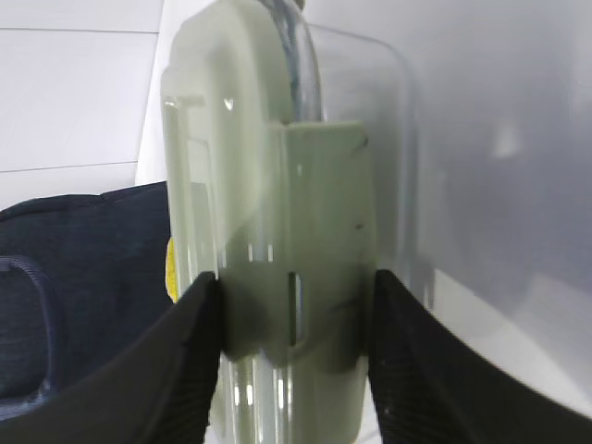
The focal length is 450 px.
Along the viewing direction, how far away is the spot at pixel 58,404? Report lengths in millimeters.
Roughly 65 millimeters.

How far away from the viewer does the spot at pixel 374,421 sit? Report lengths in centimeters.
Roughly 16.5 centimeters.

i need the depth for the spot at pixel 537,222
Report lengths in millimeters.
Roughly 101 millimeters.

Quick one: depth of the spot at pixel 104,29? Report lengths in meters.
Roughly 0.494 meters.

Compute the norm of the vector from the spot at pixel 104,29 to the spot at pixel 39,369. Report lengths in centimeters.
Roughly 34.8 centimeters.

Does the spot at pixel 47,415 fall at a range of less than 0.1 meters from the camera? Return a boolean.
True

